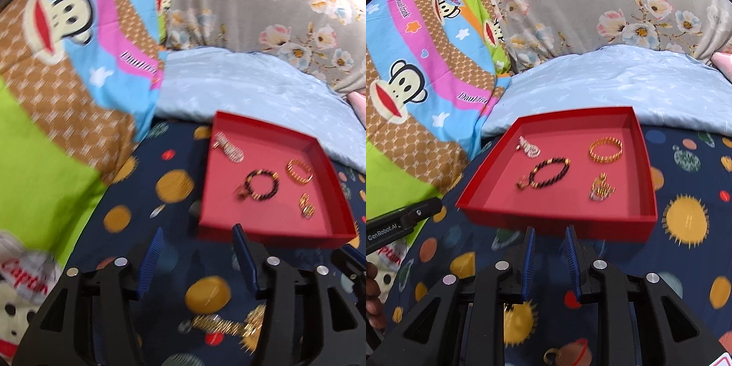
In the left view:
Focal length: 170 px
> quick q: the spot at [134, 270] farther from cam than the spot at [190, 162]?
no
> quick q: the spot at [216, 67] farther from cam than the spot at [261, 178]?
yes
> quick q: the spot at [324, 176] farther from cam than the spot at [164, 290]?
yes
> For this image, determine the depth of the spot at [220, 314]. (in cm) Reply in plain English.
14.6 cm or so.
